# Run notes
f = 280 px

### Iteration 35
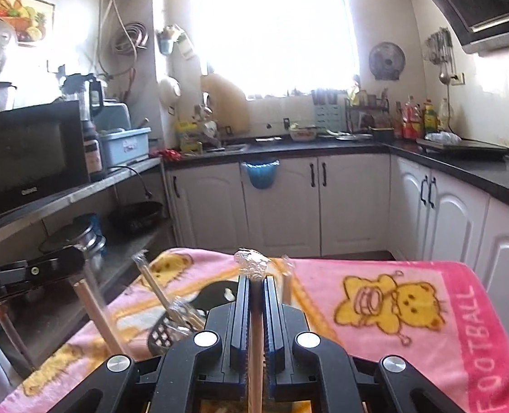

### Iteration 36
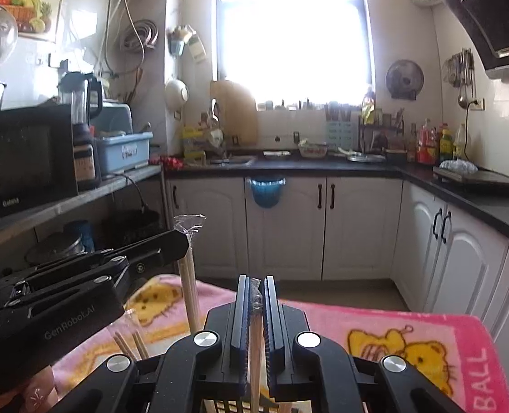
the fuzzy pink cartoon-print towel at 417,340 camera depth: 41.6 cm
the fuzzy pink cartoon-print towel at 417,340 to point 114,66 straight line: 188.4 cm
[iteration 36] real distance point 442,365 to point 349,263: 113.8 cm
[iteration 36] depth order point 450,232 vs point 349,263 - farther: point 349,263
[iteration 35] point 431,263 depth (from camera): 55.5 cm
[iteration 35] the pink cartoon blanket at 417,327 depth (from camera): 38.0 cm
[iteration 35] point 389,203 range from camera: 145.3 cm
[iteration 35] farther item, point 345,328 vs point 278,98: point 278,98
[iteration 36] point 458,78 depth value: 130.7 cm
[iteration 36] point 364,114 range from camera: 167.1 cm
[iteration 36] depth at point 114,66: 139.0 cm
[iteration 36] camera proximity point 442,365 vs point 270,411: point 270,411
